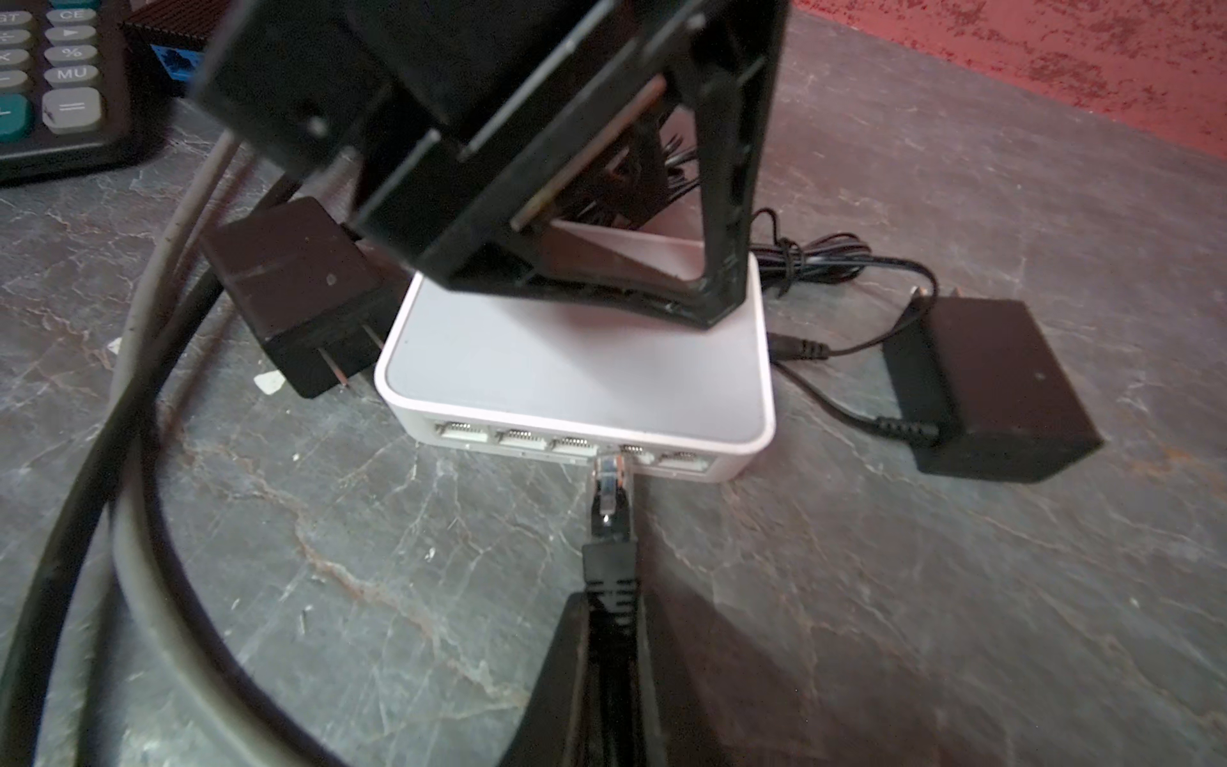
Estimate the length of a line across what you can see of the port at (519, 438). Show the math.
True size ≈ 1.4 cm
Edges: (499, 436), (549, 443)
Apparent size = √((549 − 499)² + (443 − 436)²) = 50 px
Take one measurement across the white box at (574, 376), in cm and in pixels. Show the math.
True size ≈ 10.2 cm
Edges: (377, 388), (768, 366)
Apparent size = √((768 − 377)² + (388 − 366)²) = 392 px
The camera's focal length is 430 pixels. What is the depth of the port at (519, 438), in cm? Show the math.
Distance = focal length × true size / apparent size = 430 × 1.4 / 50 = 12.0 cm
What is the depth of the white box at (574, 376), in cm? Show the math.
Distance = focal length × true size / apparent size = 430 × 10.2 / 392 = 11.2 cm
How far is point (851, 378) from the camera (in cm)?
15.2
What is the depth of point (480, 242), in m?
0.065
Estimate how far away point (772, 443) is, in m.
0.135
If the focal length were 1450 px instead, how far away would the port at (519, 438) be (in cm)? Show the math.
Distance = focal length × true size / apparent size = 1450 × 1.4 / 50 = 40.6 cm
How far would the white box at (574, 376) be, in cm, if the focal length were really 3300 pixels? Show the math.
Distance = focal length × true size / apparent size = 3300 × 10.2 / 392 = 85.9 cm
